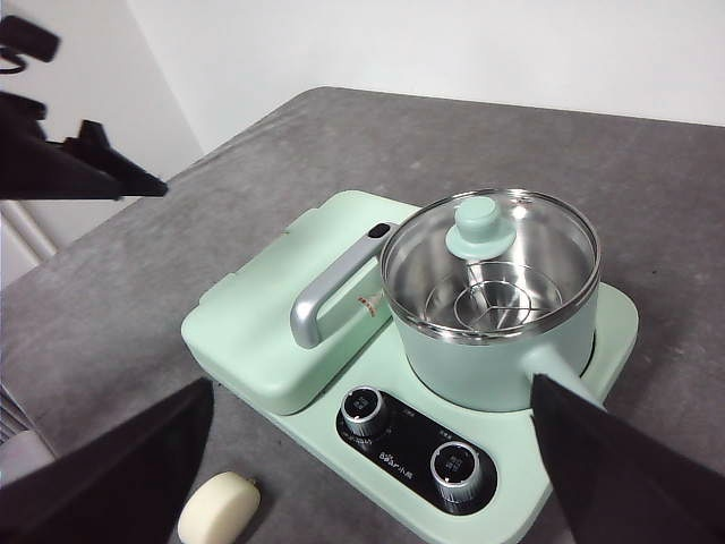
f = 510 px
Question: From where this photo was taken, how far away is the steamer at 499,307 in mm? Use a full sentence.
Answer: The steamer at 499,307 has a depth from the camera of 383 millimetres.

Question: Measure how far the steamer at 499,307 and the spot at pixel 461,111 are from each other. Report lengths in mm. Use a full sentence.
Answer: The distance of the steamer at 499,307 from the spot at pixel 461,111 is about 561 millimetres.

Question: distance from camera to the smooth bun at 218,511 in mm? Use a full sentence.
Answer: In this image, the depth of the smooth bun at 218,511 is roughly 391 millimetres.

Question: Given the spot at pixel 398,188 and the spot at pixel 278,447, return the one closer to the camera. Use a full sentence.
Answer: Between the spot at pixel 398,188 and the spot at pixel 278,447, the one more in the foreground is the spot at pixel 278,447.

